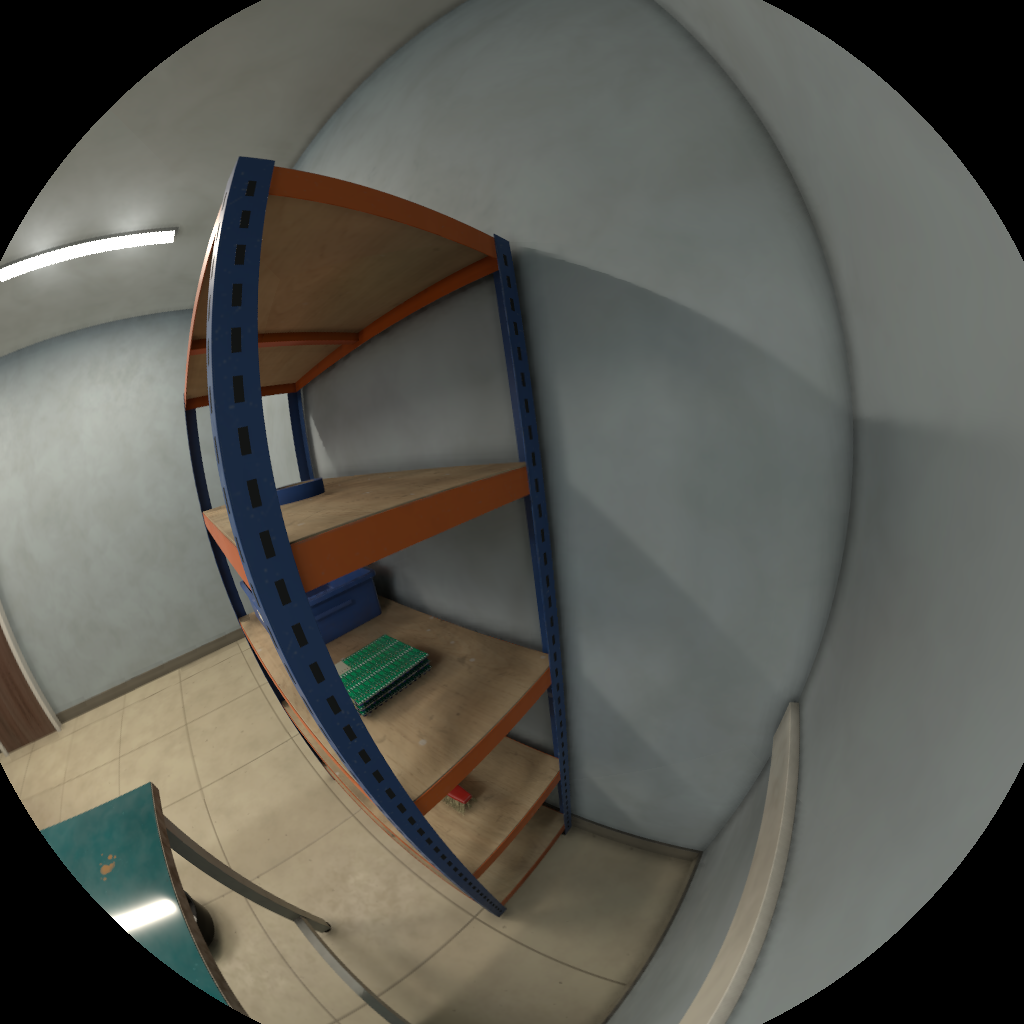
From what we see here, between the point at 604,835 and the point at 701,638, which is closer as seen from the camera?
the point at 701,638

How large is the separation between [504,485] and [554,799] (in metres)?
0.994

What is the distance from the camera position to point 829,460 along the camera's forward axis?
27.7cm

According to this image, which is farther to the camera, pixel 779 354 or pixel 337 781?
pixel 337 781

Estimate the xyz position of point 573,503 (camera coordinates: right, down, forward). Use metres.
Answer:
(0.091, -0.013, 0.504)

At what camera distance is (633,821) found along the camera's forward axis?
62.8cm

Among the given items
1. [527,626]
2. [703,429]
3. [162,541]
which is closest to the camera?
[703,429]

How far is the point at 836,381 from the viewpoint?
0.810 feet

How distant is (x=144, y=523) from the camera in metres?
1.437

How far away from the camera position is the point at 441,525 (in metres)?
0.350

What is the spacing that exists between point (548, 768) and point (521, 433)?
0.742m

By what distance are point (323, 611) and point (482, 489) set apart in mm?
540

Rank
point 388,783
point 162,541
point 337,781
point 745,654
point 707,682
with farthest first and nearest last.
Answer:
point 162,541, point 337,781, point 707,682, point 745,654, point 388,783

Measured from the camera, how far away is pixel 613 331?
394 mm

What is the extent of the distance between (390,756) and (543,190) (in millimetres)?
872

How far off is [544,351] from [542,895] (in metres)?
1.337

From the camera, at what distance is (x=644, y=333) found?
1.219 feet

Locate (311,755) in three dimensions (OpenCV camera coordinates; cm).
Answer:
(-90.5, 110.0, 109.0)

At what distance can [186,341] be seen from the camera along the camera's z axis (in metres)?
1.539

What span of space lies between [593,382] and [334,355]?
69.8cm

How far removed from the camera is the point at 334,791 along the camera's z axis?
919 millimetres

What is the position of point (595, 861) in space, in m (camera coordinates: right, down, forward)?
(0.252, 1.056, 0.629)
